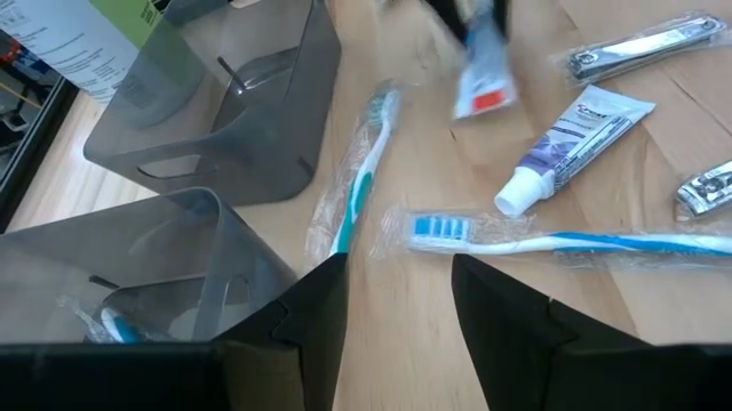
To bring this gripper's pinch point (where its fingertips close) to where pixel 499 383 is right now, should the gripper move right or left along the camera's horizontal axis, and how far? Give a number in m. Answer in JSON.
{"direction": "right", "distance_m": 0.017}

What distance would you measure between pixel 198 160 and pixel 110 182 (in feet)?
0.69

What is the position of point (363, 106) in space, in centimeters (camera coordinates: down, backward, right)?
(-7.9, -28.5, -0.5)

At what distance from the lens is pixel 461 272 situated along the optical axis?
9.5 cm

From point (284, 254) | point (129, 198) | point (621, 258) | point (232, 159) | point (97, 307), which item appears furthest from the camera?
point (129, 198)

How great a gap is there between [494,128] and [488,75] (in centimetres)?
3.3

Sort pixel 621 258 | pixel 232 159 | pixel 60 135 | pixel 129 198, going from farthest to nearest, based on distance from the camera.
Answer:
1. pixel 60 135
2. pixel 129 198
3. pixel 232 159
4. pixel 621 258

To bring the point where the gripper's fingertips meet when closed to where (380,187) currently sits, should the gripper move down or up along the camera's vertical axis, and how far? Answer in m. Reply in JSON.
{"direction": "up", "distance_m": 0.033}

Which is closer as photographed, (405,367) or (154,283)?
(405,367)

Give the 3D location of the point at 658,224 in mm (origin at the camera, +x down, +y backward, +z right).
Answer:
(7, -171, 135)

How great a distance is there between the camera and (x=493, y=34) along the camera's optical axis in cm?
23.8

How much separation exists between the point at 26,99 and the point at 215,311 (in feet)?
10.08

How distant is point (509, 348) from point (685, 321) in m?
0.13

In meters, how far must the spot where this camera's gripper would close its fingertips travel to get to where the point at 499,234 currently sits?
0.10

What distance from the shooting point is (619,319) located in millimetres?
158

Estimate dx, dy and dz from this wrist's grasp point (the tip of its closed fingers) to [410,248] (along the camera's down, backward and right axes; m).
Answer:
(0.003, -0.098, 0.013)

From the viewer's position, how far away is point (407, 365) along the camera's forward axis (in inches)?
7.06

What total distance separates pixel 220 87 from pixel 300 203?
18.6 centimetres

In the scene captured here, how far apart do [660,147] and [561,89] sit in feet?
0.22

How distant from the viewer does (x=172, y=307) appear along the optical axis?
0.819 ft

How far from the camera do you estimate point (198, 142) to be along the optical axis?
206 mm

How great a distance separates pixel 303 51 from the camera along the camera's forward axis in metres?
0.26

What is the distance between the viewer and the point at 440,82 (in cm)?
26.7

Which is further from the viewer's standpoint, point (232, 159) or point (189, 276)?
point (189, 276)

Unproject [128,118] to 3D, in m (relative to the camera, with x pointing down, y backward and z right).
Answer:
(-0.066, -0.267, -0.175)

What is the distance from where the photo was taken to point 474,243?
192 millimetres

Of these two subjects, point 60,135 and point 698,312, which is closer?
point 698,312
